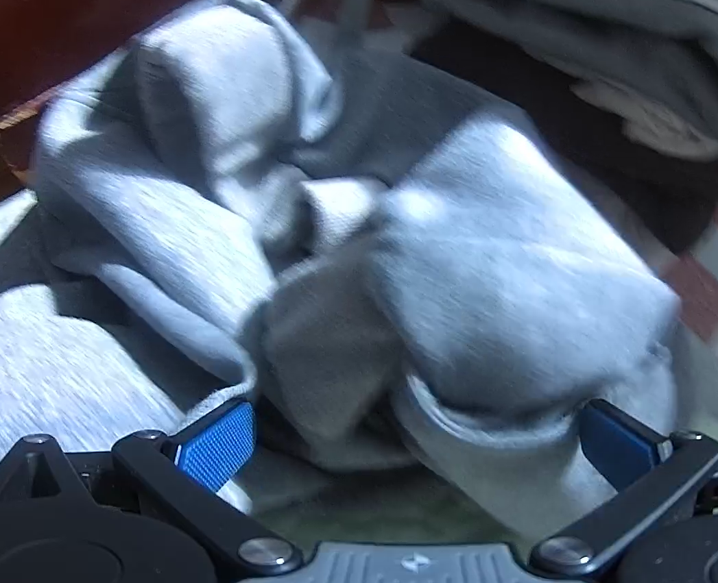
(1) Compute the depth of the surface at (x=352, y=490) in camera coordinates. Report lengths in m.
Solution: The depth is 0.224 m.
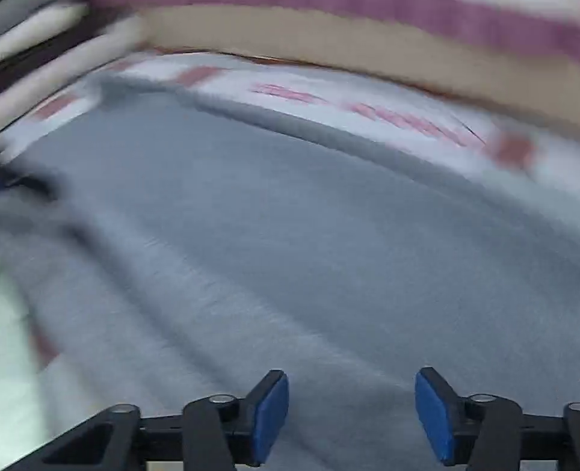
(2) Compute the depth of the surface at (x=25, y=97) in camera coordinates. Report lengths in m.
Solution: The depth is 0.615 m.
